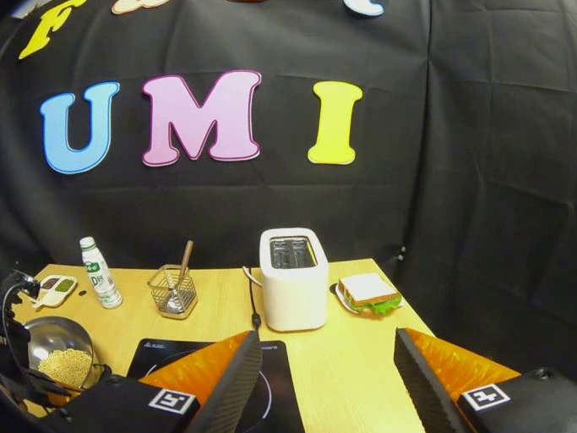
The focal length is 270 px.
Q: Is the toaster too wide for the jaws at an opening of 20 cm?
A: no
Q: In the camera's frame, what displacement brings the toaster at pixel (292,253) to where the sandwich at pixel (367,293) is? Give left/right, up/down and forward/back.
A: 15.8 cm right; 10.4 cm down; 1.4 cm forward
